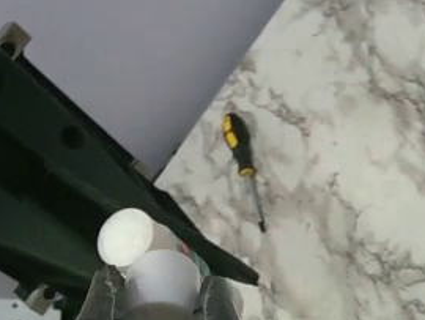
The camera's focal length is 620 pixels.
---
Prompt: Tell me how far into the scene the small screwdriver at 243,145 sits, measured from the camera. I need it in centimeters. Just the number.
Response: 68.8

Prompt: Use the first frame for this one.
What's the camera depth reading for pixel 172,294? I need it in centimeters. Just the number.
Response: 13.5

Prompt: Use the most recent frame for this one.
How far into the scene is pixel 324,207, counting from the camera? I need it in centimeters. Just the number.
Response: 57.8

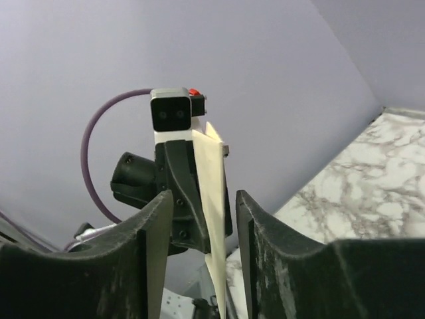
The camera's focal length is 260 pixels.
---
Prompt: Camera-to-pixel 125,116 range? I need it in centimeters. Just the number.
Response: 71.0

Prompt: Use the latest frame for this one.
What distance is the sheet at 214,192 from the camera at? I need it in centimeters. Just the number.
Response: 15.0

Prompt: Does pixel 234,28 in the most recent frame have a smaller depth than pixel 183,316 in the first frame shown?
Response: no

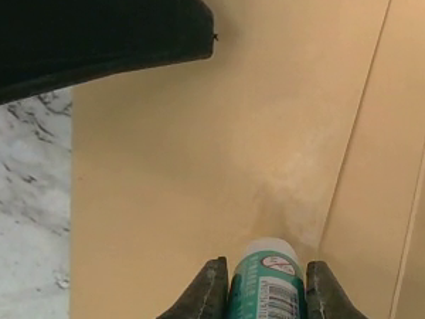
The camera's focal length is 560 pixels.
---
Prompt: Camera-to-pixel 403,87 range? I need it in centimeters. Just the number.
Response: 15.8

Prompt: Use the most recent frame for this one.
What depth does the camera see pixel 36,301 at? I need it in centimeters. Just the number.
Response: 20.6

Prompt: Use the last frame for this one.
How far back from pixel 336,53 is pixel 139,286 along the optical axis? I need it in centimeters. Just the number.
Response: 3.2

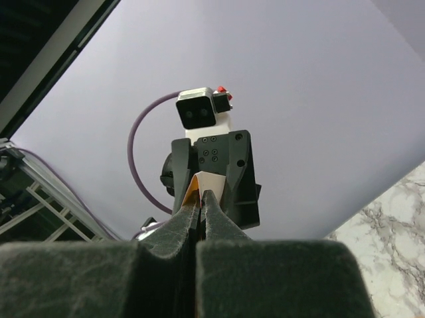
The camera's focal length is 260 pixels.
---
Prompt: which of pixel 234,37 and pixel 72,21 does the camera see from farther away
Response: pixel 72,21

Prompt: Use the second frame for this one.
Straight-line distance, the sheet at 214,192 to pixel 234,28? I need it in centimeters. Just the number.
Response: 66.7

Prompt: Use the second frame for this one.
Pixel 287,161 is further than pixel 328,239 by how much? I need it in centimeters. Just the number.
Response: 20.8

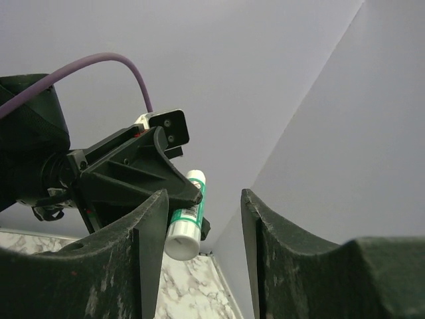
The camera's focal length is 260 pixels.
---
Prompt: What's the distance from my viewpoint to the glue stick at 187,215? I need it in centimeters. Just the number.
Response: 15.3

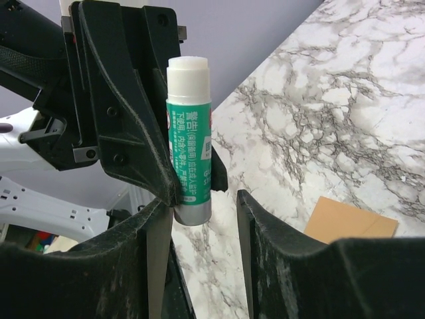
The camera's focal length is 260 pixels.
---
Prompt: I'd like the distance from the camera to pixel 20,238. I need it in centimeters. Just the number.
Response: 256.8

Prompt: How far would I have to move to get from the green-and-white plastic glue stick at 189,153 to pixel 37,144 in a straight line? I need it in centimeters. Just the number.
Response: 23.9

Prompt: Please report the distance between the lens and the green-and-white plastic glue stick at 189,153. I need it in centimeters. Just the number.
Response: 11.1

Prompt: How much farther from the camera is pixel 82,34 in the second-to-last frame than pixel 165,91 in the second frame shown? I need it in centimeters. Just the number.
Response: 25.7

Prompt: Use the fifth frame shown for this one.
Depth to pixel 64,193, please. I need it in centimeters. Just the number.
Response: 21.6

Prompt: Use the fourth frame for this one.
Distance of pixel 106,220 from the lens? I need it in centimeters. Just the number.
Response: 88.7

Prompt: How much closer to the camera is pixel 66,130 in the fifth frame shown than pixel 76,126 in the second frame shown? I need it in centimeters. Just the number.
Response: 45.2

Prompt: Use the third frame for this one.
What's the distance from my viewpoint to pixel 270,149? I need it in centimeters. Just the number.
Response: 17.2

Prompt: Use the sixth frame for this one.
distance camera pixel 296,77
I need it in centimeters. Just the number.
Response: 58.9

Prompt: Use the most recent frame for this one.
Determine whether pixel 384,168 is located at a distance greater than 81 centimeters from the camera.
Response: no

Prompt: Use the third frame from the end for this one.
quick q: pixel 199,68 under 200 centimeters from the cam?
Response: yes

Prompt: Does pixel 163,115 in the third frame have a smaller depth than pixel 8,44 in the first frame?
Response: yes

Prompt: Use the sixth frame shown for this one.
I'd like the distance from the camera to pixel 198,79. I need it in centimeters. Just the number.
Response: 10.1

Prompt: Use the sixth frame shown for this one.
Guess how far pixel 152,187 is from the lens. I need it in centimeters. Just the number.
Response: 13.5

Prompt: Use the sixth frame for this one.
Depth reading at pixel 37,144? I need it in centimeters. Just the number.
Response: 27.2

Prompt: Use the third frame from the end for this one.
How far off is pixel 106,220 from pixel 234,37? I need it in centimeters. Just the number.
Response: 71.5

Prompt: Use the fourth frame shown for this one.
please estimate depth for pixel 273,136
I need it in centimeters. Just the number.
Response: 78.8

